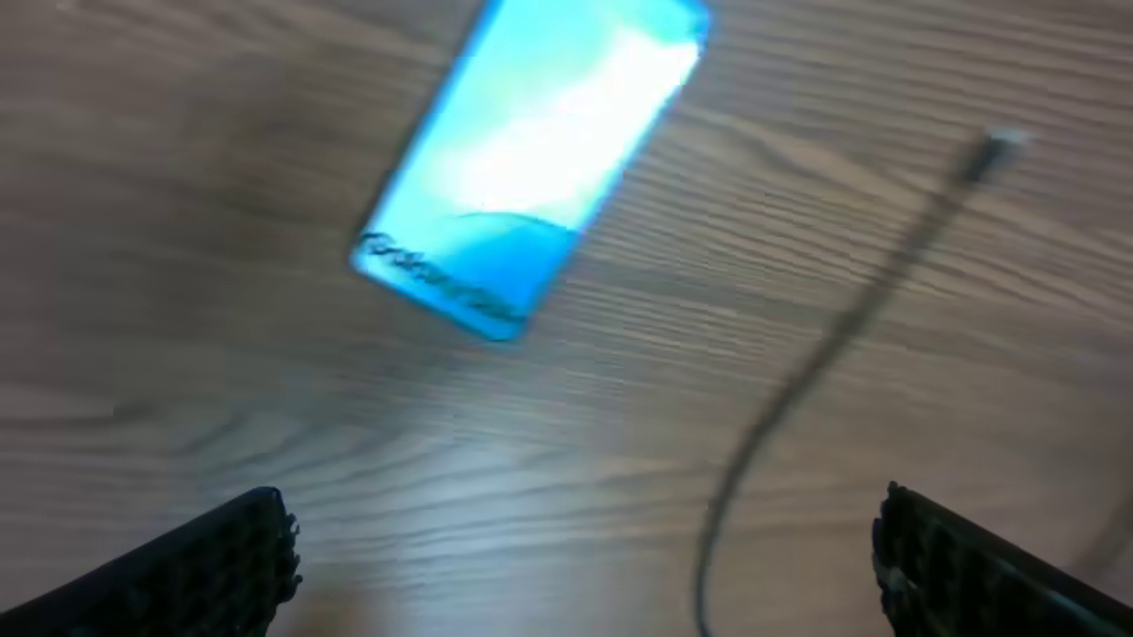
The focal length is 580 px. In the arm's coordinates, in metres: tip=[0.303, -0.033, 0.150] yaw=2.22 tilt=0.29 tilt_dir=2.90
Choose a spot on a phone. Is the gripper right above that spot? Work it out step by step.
Phone: pixel (516, 161)
Going straight down, the gripper lands at: (482, 304)
Gap right in the picture ≈ 0.014 m
Gap up in the picture ≈ 0.057 m
Picture right, in the arm's axes = (cos(yaw), sin(yaw)) = (cos(2.22), sin(2.22)) = (-0.605, 0.797)
Picture up, in the arm's axes = (-sin(yaw), cos(yaw)) = (-0.797, -0.605)
Move = gap right × picture right + gap up × picture up = 0.014 × (-0.605, 0.797) + 0.057 × (-0.797, -0.605) = (-0.054, -0.023) m
Target = tip + move = (0.303, -0.033) + (-0.054, -0.023) = (0.249, -0.056) m
Distance to move = √((-0.054)² + (-0.023)²) = 0.059 m
Lined up (within 0.02 m)? 0.059 ≥ 0.02, so no
